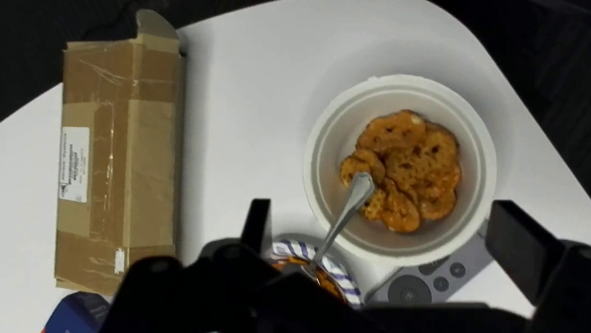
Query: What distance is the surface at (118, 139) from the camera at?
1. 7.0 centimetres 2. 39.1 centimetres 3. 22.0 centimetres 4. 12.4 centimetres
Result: 2.
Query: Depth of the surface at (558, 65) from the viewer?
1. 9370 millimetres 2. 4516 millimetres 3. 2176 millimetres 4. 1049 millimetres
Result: 4.
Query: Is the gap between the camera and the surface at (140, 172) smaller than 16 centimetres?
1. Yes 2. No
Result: 2.
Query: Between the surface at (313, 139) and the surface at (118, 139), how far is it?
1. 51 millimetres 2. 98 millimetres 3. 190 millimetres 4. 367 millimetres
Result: 3.
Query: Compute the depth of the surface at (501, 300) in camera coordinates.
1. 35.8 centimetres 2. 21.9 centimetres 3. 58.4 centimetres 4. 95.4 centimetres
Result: 1.
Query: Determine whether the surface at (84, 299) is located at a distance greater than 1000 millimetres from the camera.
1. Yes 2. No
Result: 2.
